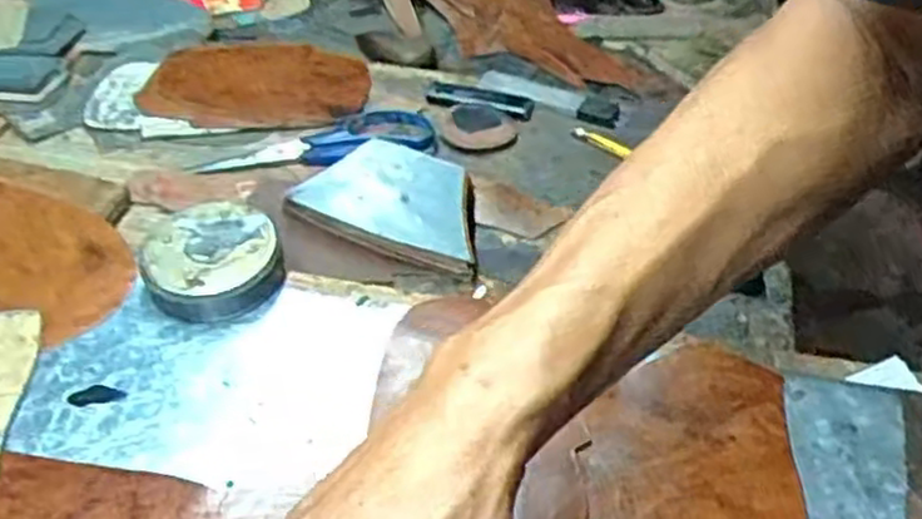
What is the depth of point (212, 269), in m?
0.488
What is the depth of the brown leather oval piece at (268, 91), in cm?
69.1
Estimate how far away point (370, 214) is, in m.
0.553
